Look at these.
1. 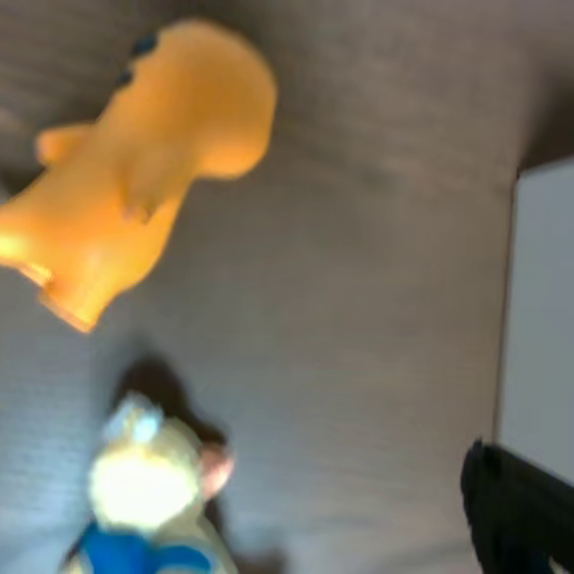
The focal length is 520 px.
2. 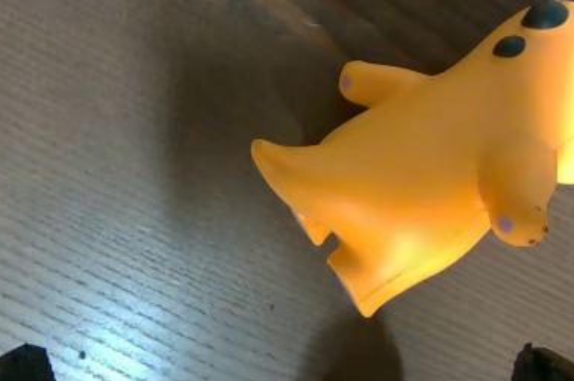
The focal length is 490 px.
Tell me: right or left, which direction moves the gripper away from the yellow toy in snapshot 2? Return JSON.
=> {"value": "left"}
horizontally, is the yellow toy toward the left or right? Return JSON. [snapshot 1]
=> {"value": "left"}
